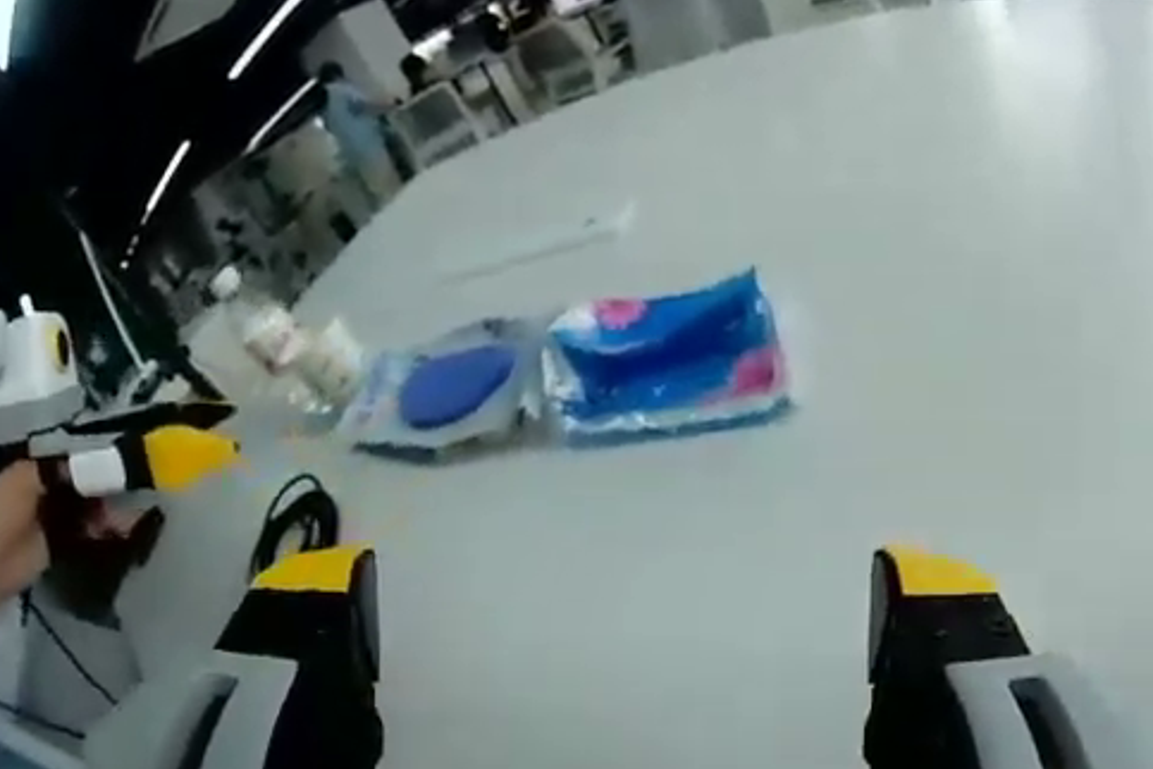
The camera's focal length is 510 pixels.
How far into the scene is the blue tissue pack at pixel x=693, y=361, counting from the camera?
Its depth is about 10.8 in.

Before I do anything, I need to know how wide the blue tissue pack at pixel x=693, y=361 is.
Best guess: 5.3 in.

